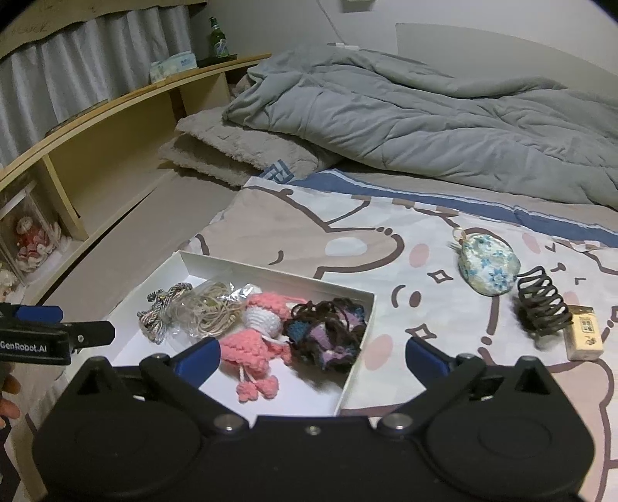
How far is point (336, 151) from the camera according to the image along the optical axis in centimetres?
65.1

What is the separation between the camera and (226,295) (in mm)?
330

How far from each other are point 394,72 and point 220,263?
76.9 cm

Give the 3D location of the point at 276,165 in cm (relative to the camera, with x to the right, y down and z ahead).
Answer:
(-8.5, -23.2, 61.6)

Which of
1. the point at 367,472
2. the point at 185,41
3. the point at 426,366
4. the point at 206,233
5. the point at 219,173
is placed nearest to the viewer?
the point at 367,472

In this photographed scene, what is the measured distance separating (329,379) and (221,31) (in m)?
1.380

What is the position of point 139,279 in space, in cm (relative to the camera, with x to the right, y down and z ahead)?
(-32.5, 1.9, 46.4)

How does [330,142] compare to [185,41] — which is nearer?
[330,142]

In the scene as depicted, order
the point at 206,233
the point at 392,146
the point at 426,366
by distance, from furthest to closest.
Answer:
the point at 392,146 → the point at 206,233 → the point at 426,366

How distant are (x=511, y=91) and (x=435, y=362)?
1.005m

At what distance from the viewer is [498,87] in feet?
2.106

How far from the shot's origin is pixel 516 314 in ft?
0.983

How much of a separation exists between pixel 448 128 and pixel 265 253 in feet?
1.699

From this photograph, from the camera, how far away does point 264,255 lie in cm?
46.2

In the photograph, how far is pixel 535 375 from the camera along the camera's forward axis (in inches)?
2.62

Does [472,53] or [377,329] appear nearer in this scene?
[377,329]

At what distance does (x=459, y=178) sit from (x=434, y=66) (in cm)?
61.0

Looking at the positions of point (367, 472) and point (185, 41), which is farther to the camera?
point (185, 41)

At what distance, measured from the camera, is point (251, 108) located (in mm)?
581

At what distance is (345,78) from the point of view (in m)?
0.690

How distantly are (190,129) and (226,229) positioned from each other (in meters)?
0.370

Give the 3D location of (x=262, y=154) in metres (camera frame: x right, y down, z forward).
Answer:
(-0.121, -0.268, 0.629)

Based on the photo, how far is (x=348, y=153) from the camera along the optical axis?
0.632m
